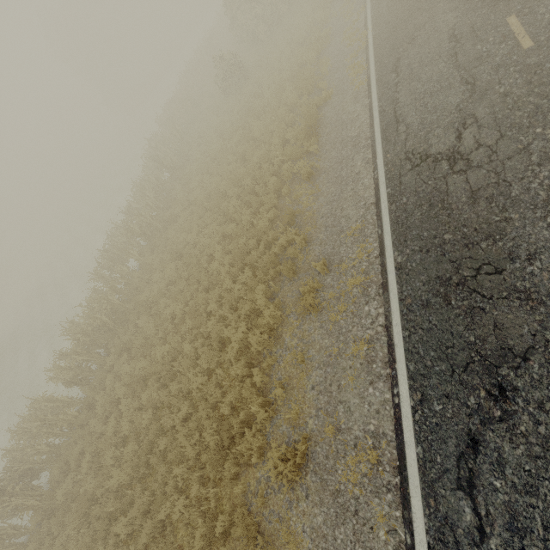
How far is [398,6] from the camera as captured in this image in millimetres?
11070

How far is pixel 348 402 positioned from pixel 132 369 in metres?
9.00

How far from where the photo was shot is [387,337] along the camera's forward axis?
5777 millimetres

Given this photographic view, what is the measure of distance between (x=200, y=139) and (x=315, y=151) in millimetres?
11962

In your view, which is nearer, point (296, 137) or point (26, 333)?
point (296, 137)

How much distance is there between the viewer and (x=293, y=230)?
8.73m

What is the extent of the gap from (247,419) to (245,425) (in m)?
0.15

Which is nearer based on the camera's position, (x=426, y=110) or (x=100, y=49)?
(x=426, y=110)

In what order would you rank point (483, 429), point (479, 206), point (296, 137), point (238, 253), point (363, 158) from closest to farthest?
point (483, 429)
point (479, 206)
point (363, 158)
point (238, 253)
point (296, 137)

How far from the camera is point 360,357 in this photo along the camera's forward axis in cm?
598

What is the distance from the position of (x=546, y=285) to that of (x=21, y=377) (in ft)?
95.7

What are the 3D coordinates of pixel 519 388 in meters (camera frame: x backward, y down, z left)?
(-4.12, 1.70, -3.66)

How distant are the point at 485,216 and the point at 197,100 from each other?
24411 millimetres

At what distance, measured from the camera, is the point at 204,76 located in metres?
25.8

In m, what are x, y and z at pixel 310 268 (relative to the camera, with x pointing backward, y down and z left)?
(-7.97, -0.19, -1.03)

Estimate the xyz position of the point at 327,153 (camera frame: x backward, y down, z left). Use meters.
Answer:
(-9.91, -4.38, -1.91)

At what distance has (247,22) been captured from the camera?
19.5m

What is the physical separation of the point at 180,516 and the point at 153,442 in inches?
88.5

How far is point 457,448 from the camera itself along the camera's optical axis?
168 inches

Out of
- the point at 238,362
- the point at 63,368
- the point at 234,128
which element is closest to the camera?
the point at 238,362

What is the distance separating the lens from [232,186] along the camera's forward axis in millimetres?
12539

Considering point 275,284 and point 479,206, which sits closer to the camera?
point 479,206

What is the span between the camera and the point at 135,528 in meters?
7.64
